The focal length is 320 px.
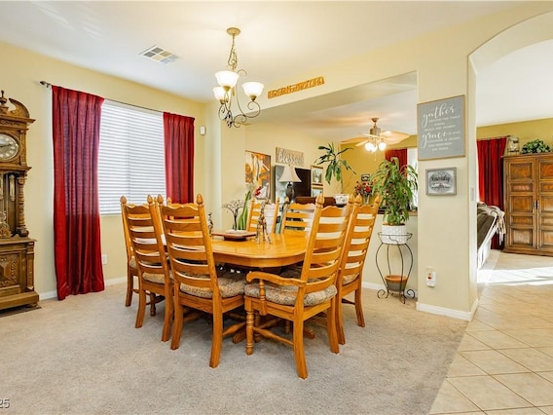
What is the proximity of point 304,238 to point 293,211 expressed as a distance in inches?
18.3

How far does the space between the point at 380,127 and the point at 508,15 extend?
396 centimetres

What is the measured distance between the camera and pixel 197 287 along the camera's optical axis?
2.05m

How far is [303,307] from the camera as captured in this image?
73.3 inches

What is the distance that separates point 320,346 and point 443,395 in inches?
30.4

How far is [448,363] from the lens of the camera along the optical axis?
6.75 feet

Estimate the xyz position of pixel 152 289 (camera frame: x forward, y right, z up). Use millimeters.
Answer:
(2448, -973, -644)

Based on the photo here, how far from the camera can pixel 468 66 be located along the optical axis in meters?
2.82

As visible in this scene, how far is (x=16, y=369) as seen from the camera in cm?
190

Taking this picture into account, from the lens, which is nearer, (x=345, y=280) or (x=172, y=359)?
(x=172, y=359)

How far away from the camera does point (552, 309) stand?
3.17 metres

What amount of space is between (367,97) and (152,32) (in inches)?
96.7

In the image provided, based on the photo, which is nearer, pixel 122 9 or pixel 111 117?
pixel 122 9

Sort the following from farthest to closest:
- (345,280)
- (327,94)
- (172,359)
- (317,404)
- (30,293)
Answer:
(327,94), (30,293), (345,280), (172,359), (317,404)

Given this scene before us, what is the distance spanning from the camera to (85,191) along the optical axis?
140 inches

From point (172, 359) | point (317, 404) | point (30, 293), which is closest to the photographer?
point (317, 404)

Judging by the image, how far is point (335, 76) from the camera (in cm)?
361

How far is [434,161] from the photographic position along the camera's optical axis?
2990mm

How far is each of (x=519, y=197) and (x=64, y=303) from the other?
763 cm

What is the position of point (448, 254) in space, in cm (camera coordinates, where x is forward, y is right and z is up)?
(294, 156, -43)

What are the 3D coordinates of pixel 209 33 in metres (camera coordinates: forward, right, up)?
(2.94, -0.63, 1.62)

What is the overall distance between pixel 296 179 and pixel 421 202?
3.23 meters
